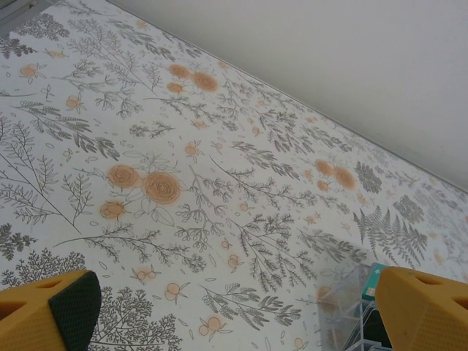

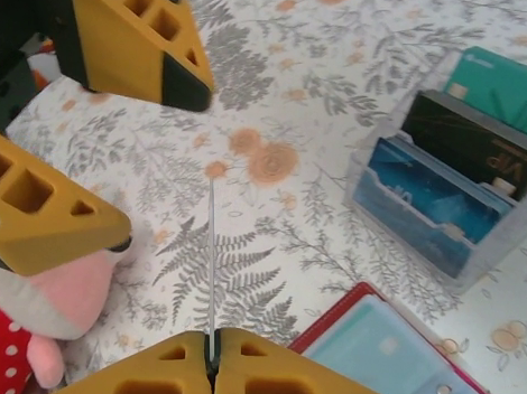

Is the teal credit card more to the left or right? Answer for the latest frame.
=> right
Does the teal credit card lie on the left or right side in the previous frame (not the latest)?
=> right
